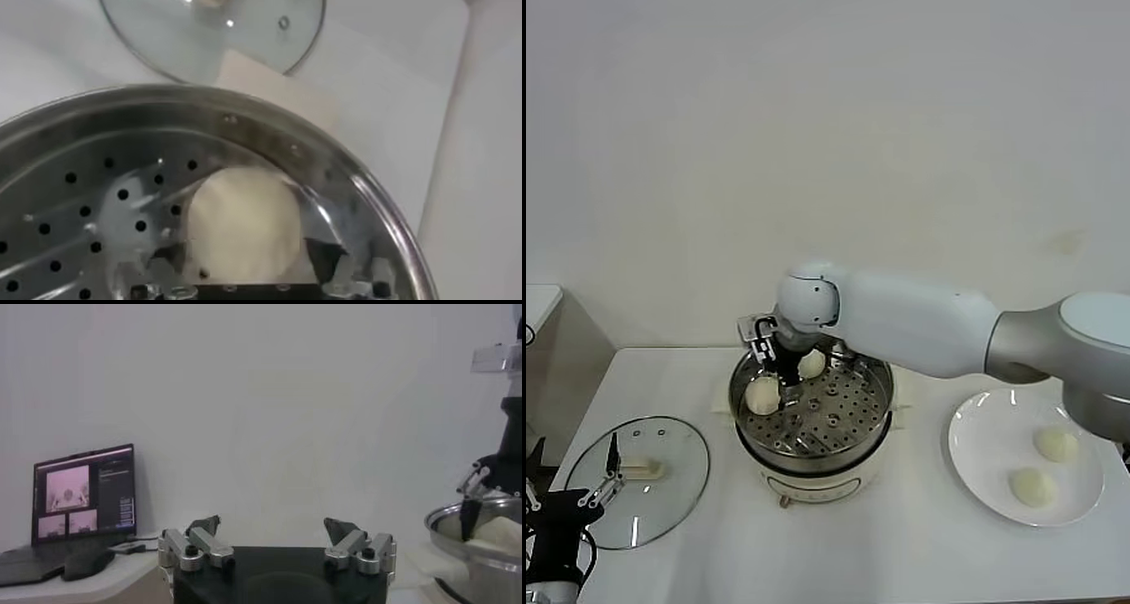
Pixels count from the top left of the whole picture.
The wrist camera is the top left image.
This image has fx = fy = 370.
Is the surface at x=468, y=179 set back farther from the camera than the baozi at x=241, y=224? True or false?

True.

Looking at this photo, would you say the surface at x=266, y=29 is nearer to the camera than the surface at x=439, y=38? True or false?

True.

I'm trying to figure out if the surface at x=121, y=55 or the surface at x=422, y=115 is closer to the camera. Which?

The surface at x=121, y=55.

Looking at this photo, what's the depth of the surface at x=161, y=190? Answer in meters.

0.240 m.

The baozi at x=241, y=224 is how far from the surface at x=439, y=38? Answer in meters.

0.474 m.

